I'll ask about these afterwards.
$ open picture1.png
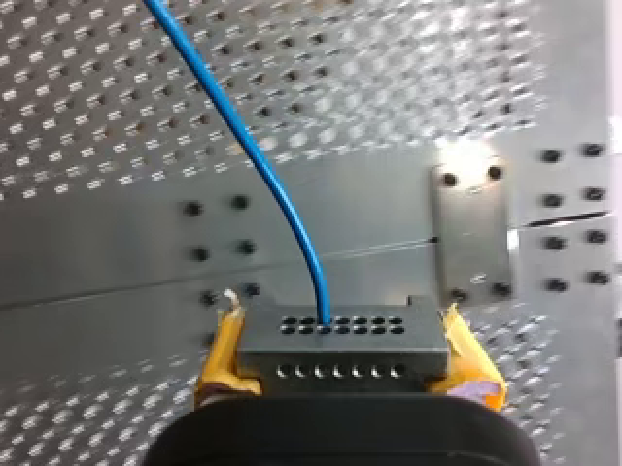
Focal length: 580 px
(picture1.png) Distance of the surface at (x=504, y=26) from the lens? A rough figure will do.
15in
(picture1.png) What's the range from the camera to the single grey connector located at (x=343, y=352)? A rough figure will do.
4in
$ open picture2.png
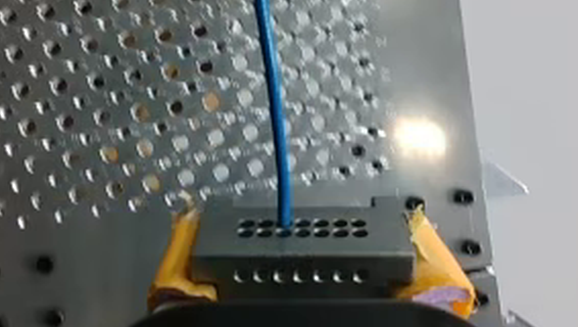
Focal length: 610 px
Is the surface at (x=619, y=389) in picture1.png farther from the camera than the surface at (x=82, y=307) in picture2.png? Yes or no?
yes
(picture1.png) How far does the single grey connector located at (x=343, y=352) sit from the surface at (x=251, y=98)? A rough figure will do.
12in
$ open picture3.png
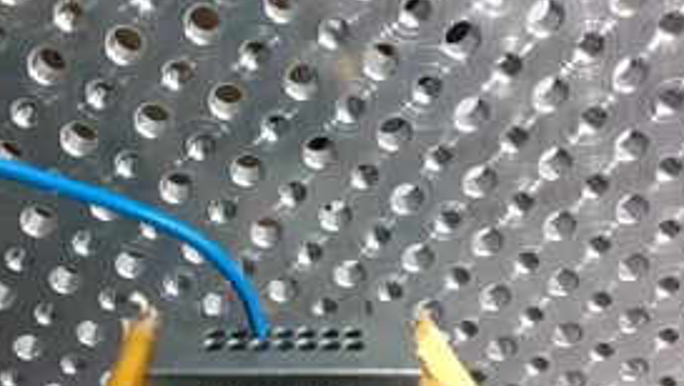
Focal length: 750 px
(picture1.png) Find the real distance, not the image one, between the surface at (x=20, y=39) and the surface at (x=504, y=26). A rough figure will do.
12in
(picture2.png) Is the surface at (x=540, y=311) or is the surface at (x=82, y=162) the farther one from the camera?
the surface at (x=540, y=311)
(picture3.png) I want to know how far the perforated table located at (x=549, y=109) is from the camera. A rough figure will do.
8in
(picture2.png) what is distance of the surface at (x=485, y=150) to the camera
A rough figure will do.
15in
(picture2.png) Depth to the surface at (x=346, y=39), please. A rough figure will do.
14in
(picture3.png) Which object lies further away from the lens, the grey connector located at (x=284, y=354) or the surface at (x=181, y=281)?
the surface at (x=181, y=281)
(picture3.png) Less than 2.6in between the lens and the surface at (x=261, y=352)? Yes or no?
no
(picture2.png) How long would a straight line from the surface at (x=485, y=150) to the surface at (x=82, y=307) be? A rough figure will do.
10in
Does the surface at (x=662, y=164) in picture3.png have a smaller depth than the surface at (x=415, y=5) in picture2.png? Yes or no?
yes
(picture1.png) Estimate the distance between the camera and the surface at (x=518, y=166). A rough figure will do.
16in
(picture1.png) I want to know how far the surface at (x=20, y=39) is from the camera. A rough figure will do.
14in
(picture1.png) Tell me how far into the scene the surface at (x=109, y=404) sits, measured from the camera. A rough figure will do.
16in
